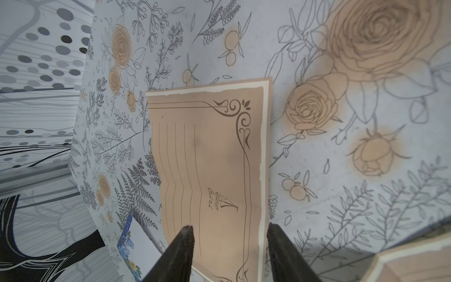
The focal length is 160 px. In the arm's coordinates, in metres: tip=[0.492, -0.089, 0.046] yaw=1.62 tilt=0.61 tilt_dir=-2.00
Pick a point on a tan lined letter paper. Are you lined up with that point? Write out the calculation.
Tan lined letter paper: pixel (207, 158)
Spot straight below the gripper: (251, 202)
Error right in the picture ≈ -0.043 m
Error up in the picture ≈ 0.027 m
Picture right, in the arm's axes = (cos(yaw), sin(yaw)) = (cos(1.62), sin(1.62)) = (-0.049, 0.999)
Picture up, in the arm's axes = (-sin(yaw), cos(yaw)) = (-0.999, -0.049)
Move = error right × picture right + error up × picture up = -0.043 × (-0.049, 0.999) + 0.027 × (-0.999, -0.049) = (-0.025, -0.044) m
Target = tip + move = (0.492, -0.089) + (-0.025, -0.044) = (0.467, -0.133) m
Length of the move = √((-0.025)² + (-0.044)²) = 0.051 m
Lined up (within 0.02 m)? 0.051 ≥ 0.02, so no
